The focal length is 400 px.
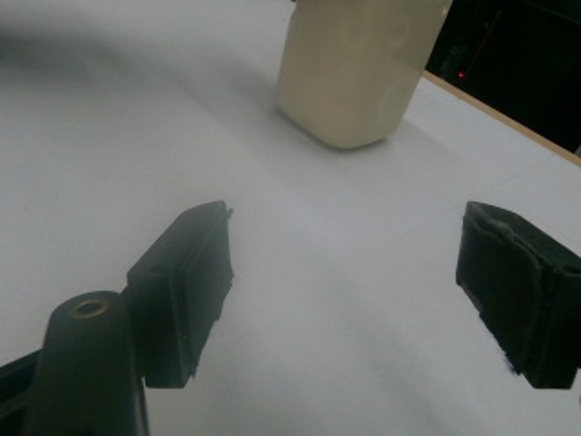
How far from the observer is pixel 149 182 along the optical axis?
0.21 m

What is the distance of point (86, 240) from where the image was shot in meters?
0.17

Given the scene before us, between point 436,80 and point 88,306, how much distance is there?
0.56 metres

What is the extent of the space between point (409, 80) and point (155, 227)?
191mm

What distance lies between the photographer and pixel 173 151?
0.23 m

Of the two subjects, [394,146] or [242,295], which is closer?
[242,295]

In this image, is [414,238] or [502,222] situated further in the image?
[414,238]

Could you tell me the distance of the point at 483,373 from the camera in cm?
16.3

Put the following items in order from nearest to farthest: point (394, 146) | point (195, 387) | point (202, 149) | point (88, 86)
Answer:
point (195, 387) < point (202, 149) < point (88, 86) < point (394, 146)

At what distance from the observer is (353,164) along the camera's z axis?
0.27 metres

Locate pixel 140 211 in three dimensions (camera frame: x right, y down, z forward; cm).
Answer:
(-7.1, -0.3, 19.2)

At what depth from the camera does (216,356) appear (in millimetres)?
144

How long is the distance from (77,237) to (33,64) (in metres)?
0.17

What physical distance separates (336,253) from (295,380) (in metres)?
0.07

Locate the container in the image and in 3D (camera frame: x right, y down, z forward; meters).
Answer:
(351, 69), at (0.037, -0.090, 0.237)

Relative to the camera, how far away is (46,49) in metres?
0.30

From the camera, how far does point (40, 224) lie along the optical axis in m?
0.17

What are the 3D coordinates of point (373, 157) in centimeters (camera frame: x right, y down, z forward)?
(6.1, -4.4, 28.6)
